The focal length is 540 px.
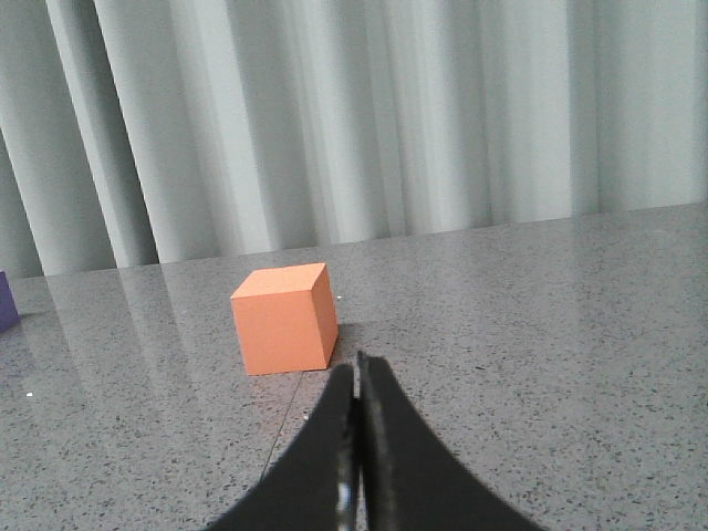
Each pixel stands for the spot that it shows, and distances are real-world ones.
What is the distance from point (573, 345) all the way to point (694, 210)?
0.38 metres

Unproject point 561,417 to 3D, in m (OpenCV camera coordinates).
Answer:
(0.115, 0.090, 0.299)

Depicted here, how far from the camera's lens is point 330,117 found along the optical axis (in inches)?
27.08

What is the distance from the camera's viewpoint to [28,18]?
715 millimetres

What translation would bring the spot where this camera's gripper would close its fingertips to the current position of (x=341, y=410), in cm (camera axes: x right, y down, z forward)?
(-0.5, -0.6, -2.6)

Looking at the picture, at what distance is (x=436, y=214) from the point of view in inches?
28.28

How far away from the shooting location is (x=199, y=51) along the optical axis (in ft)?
2.25

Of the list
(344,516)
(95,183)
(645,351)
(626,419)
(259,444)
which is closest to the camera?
(344,516)

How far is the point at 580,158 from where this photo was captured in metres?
0.67

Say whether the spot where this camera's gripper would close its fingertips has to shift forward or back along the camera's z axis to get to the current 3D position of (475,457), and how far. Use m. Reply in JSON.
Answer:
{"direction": "forward", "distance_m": 0.160}

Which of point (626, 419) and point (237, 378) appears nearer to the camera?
point (626, 419)

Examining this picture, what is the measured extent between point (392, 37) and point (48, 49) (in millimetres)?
460

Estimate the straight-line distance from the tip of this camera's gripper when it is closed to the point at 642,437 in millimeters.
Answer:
222

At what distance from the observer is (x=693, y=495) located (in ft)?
0.77

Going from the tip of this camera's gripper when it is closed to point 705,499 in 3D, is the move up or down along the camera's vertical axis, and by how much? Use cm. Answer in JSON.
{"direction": "down", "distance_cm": 7.2}

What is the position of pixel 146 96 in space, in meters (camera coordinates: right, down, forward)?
(-0.263, -0.201, 0.708)

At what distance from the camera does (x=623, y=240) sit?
1.870 feet

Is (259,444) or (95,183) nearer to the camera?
(259,444)

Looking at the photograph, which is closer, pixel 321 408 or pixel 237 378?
pixel 321 408

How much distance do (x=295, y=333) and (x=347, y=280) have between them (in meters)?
0.19

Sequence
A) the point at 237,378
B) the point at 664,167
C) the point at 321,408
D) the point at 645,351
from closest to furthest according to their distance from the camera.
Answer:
1. the point at 321,408
2. the point at 645,351
3. the point at 237,378
4. the point at 664,167

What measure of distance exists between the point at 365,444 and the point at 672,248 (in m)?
0.53

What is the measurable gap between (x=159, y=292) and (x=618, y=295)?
1.557 ft

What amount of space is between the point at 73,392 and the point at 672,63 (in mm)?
687

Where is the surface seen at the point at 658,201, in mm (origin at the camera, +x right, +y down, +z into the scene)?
(380, -62, 677)

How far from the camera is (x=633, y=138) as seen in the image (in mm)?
665

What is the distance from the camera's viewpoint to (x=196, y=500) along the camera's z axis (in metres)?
0.28
